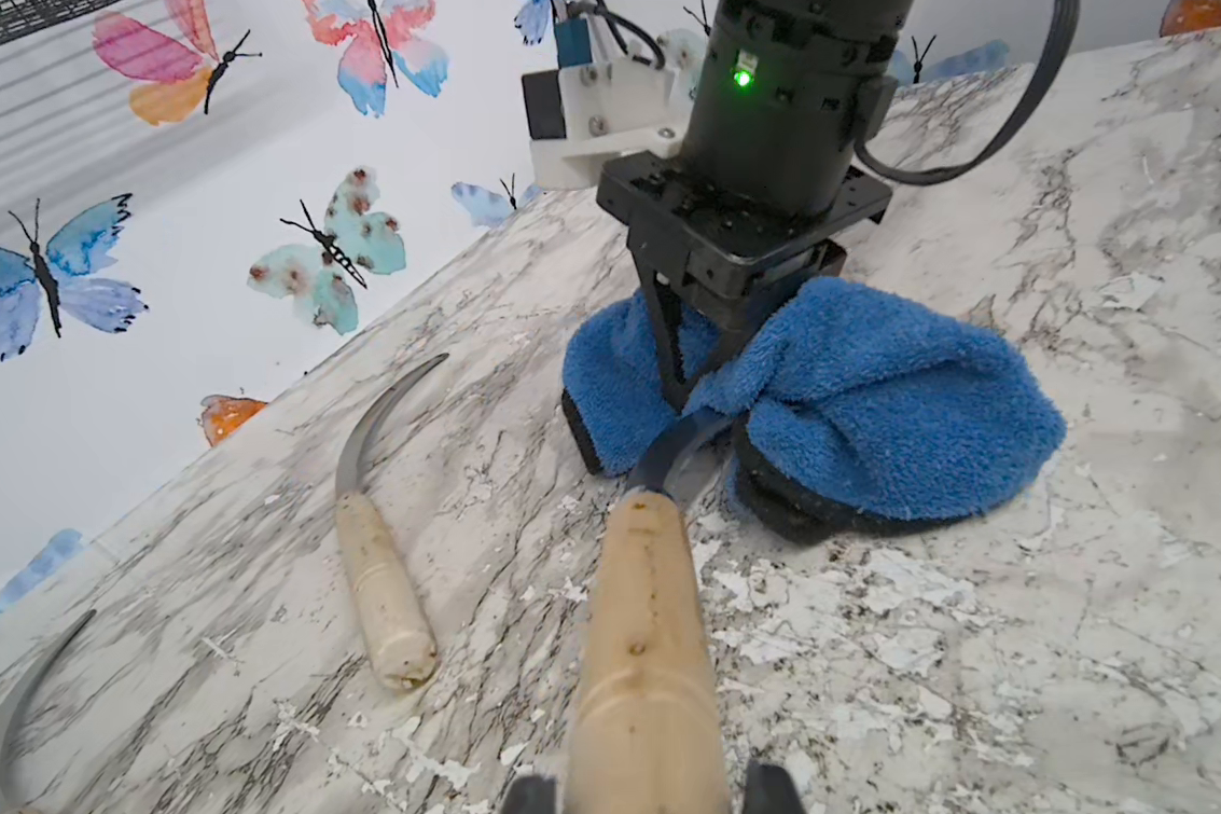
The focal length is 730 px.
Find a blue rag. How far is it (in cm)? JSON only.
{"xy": [887, 405], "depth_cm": 23.9}
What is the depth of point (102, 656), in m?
0.372
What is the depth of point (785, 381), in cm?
24.8
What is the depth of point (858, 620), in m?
0.224
